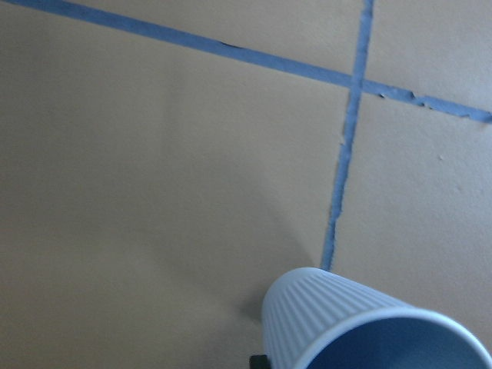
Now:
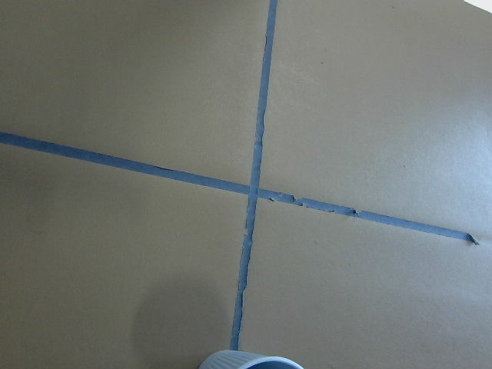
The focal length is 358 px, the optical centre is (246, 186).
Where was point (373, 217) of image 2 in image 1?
out of view
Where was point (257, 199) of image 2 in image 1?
[362, 95]
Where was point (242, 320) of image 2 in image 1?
[334, 257]
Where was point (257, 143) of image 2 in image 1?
[366, 12]
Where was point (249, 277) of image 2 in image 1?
[345, 202]
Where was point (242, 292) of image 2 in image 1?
[335, 220]
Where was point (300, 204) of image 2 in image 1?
[422, 104]
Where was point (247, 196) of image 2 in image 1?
[347, 90]
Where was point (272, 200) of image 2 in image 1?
[382, 96]
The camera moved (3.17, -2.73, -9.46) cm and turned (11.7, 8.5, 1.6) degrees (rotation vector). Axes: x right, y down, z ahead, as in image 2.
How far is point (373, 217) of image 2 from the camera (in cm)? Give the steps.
In image 1: out of view, so can't triangulate
Depth by eye ≈ 42.5 cm
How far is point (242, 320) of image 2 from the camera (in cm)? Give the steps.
In image 1: (334, 257)
Lens distortion: small
Corrected for the turn = (334, 257) rotated by (-11.7, -8.5, -1.6) degrees = (286, 333)
Shift in x = 286 − 242 = 44 px
Pixels from centre = 286 − 246 = 40 px
Depth = (focal length × move right − pixels from centre × move ahead) ÷ shift = (358 × 3.17 − 40 × (-9.46)) ÷ 44 = (1134.86 − (-378.4)) ÷ 44 = 1513.26 ÷ 44 = 34.4 cm
